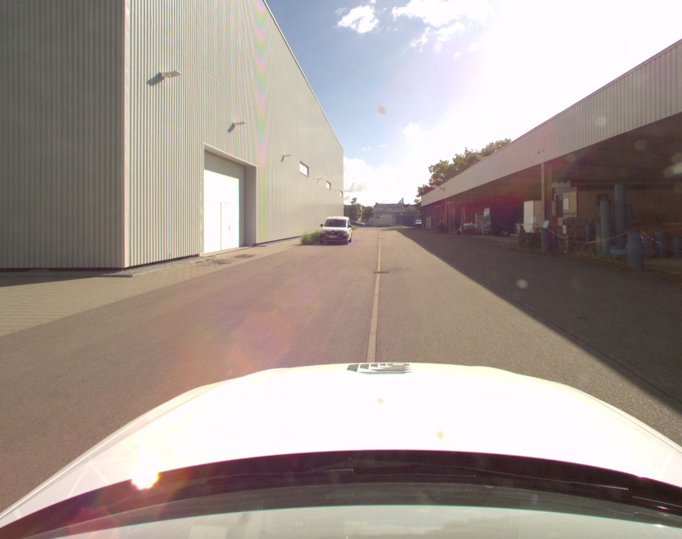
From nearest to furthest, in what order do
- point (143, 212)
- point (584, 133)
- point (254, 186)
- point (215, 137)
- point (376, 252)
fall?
1. point (143, 212)
2. point (584, 133)
3. point (215, 137)
4. point (376, 252)
5. point (254, 186)

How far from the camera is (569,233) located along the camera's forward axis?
14.5 meters

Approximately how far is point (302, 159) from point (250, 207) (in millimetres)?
13164

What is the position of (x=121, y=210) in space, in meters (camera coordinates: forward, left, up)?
(10.76, 5.84, 1.61)

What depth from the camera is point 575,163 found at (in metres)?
22.9

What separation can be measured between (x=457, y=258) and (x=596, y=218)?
20.8 feet

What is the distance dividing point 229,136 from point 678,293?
55.3 feet

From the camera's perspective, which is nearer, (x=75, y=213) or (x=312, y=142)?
(x=75, y=213)

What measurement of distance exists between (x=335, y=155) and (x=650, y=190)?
45.4 meters

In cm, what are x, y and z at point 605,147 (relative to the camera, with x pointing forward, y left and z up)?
(1906, -1444, 650)

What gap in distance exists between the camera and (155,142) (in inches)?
469

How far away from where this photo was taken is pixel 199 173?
14834 millimetres

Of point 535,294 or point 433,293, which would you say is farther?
point 433,293

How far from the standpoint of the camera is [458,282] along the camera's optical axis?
9263 mm

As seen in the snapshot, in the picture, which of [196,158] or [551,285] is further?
[196,158]

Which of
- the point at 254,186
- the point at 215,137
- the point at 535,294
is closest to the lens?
the point at 535,294

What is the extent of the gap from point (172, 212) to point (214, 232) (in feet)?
15.7

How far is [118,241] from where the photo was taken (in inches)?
430

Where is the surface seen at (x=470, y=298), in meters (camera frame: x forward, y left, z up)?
(7.28, -2.50, -0.53)

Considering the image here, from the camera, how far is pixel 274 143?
2468 cm

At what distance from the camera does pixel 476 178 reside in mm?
28114

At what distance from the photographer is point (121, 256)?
1093 cm

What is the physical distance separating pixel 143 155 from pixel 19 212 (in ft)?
11.3
